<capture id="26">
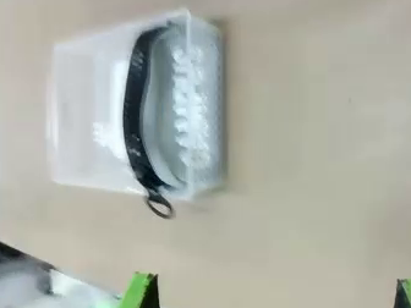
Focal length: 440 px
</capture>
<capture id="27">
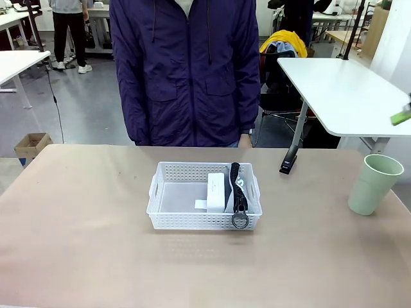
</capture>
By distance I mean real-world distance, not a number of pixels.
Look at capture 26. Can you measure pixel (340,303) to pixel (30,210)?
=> Approximately 0.669 meters.
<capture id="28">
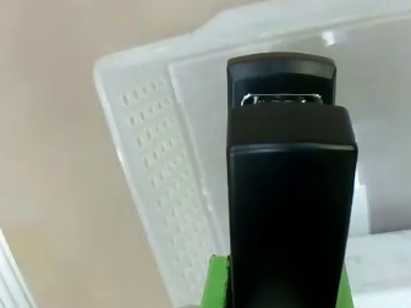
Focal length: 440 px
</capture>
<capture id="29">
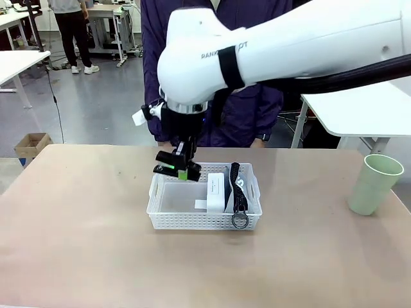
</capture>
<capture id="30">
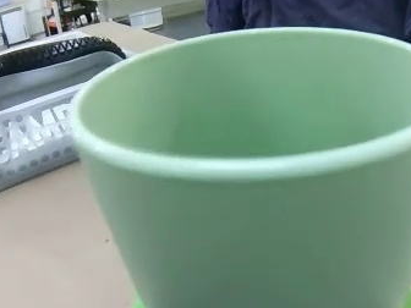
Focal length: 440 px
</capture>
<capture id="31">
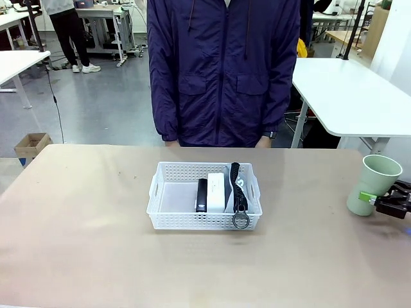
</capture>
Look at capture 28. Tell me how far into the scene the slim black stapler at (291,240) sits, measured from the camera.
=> Depth: 0.095 meters.
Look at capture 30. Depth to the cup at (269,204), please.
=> Maybe 0.062 meters.
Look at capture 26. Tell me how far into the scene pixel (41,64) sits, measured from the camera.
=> 0.823 meters, roughly.
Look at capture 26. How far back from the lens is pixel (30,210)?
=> Pixel (30,210) sits about 0.876 meters away.
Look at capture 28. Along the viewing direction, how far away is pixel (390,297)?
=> Somewhere near 0.219 meters.
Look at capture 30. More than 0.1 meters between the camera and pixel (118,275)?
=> Yep
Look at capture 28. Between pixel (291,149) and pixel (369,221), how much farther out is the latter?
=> That's about 0.201 meters.
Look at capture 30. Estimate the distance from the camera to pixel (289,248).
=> Roughly 0.067 meters from the viewpoint.
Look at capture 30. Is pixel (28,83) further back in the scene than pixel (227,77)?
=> Yep
